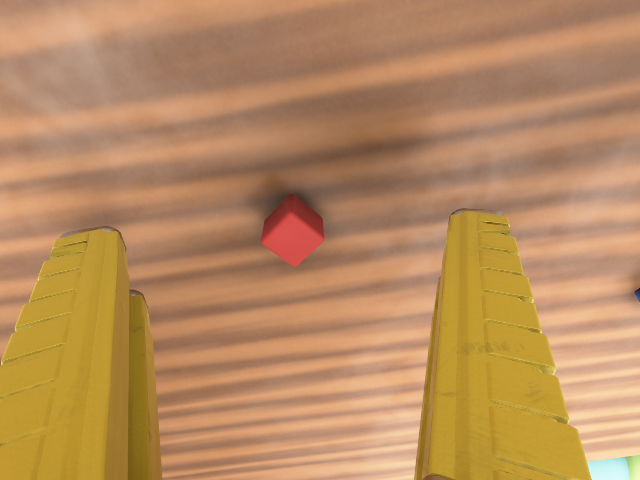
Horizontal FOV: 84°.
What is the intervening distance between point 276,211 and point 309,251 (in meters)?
0.025

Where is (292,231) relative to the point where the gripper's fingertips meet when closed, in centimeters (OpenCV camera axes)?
(0.0, -1.3, 1.2)

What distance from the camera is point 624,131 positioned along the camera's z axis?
0.535 feet

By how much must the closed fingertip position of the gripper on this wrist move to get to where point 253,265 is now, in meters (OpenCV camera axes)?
(-0.024, 0.005, 0.047)

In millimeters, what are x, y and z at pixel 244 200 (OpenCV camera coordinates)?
(-37, -19, 173)

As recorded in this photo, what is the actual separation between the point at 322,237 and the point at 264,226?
0.030 meters

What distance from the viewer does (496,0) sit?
0.135 meters

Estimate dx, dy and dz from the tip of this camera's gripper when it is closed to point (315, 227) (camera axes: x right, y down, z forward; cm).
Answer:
(1.0, -1.5, 1.5)

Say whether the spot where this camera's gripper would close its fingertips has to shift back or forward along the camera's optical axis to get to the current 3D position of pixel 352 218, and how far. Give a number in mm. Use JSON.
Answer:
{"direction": "forward", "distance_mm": 35}

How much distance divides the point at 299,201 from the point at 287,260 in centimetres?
2.9

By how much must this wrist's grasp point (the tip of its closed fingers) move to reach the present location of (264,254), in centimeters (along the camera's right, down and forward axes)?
(-1.8, -0.2, 4.4)

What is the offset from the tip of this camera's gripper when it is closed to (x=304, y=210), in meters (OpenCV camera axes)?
(0.005, -0.023, 0.020)

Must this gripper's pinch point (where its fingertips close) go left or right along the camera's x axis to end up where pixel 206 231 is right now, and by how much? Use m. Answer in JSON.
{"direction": "left", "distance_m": 0.046}

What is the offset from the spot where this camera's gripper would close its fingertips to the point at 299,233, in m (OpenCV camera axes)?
(0.003, -0.012, 0.012)

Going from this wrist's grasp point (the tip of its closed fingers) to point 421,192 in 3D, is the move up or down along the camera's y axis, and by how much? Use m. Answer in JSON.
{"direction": "up", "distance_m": 0.033}

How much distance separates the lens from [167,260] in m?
0.189

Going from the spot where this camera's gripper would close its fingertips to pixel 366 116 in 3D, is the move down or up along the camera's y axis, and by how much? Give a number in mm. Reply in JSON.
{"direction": "up", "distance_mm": 63}

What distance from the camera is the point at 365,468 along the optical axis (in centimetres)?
30.9

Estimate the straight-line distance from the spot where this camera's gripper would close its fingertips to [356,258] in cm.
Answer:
5.7

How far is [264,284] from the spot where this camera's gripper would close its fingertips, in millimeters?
60
